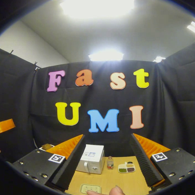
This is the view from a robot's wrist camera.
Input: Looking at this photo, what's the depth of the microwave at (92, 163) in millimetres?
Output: 471
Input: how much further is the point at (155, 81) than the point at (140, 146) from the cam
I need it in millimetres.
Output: 855
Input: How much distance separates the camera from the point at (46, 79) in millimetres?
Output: 1089
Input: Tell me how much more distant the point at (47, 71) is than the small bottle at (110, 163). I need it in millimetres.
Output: 580
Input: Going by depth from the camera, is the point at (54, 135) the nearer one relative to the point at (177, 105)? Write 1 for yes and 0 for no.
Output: 0
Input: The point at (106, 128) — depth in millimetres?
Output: 899
